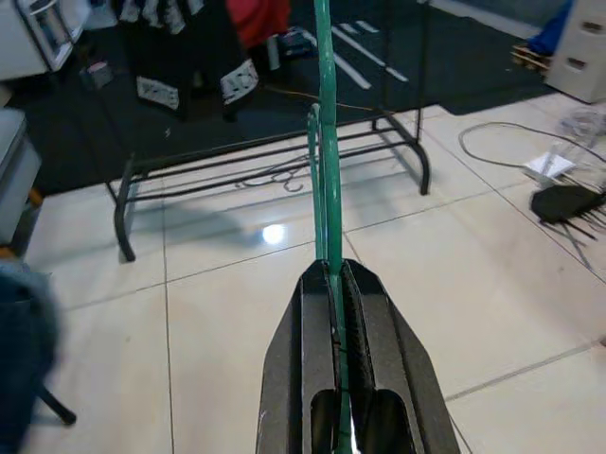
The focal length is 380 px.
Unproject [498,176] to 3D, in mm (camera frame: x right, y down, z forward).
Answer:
(629, -145, 1230)

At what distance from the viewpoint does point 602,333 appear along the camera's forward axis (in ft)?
2.690

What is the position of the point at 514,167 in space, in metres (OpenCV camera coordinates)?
(0.695, -0.176, 1.255)

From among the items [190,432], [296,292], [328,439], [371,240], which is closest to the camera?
[328,439]

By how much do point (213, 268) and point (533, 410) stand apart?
79.5 centimetres

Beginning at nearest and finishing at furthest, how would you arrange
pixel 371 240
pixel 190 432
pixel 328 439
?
pixel 328 439
pixel 190 432
pixel 371 240

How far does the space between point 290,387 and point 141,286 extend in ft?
3.530

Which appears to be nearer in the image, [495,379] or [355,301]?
[355,301]

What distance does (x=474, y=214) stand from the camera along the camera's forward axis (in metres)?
1.111

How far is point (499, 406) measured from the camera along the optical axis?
73.3cm

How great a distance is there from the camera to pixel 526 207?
43.65 inches

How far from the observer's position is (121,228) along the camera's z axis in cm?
110.8

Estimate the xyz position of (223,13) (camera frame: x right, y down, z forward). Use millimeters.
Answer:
(-165, -434, 798)

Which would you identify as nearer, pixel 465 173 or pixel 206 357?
pixel 206 357

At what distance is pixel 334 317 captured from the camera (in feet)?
0.261

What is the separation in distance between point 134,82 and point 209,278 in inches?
21.92

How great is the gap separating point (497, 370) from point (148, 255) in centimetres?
94.5

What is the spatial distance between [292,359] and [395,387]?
0.019 meters

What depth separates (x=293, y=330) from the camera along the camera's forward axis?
0.077 meters

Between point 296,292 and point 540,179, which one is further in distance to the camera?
point 540,179

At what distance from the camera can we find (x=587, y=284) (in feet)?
2.975

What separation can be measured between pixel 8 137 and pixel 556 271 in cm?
152.4

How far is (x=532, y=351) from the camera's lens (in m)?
0.802
